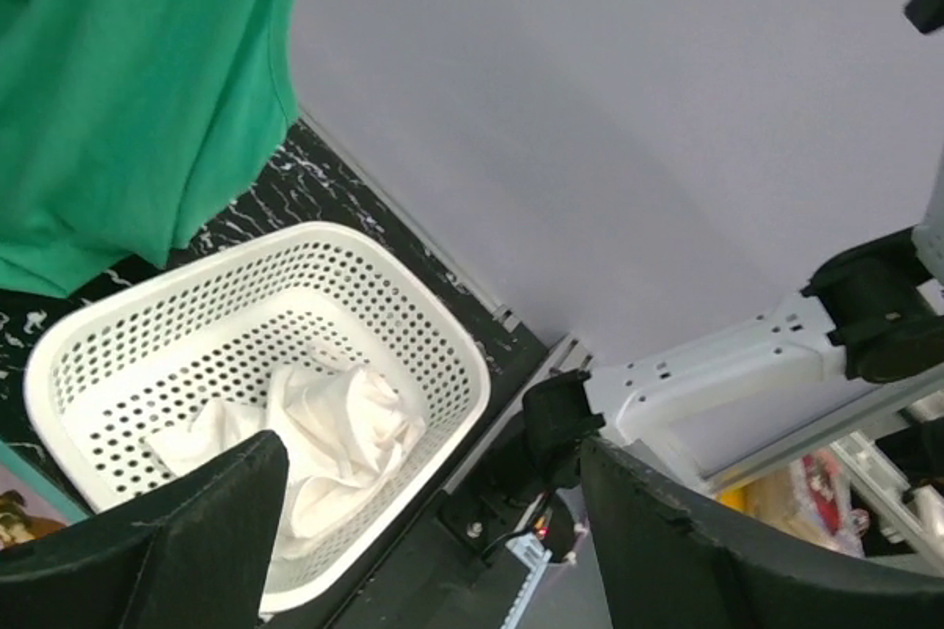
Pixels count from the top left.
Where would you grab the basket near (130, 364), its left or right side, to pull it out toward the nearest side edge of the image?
left
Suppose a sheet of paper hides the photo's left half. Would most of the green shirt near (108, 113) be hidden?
yes
